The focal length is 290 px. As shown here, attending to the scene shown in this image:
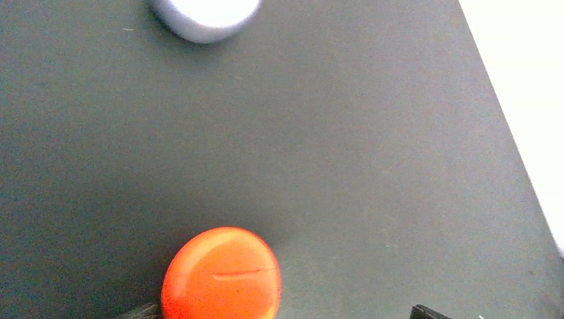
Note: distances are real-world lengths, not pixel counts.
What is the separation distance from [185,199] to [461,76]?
44.4cm

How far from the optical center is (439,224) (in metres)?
0.262

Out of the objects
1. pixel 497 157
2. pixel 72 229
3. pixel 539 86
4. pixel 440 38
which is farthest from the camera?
pixel 539 86

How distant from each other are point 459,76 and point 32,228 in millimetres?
482

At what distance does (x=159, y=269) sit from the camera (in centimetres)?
11.3

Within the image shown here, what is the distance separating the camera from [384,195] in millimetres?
219

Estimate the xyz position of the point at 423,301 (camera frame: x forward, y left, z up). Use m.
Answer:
(0.217, -0.106, -0.106)

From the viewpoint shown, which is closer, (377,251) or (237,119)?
(237,119)

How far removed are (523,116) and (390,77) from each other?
0.460 meters

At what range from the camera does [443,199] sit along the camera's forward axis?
280 millimetres

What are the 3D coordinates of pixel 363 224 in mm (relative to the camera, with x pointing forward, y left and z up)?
(196, -54, -43)

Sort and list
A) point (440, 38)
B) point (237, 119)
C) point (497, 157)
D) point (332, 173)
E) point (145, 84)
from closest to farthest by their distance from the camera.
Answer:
point (145, 84), point (237, 119), point (332, 173), point (440, 38), point (497, 157)

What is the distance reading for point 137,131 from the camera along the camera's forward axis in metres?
0.121

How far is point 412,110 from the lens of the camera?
0.285 m

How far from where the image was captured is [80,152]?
10.7 cm

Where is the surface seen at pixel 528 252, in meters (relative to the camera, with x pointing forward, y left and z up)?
(0.402, -0.343, -0.128)

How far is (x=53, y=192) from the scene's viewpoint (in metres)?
0.099

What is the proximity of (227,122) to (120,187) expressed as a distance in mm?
59

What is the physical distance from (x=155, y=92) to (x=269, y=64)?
2.92 inches

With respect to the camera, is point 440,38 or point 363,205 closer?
point 363,205

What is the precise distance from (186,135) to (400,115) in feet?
0.673

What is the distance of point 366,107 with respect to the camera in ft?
0.769

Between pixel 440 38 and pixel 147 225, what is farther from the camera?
pixel 440 38
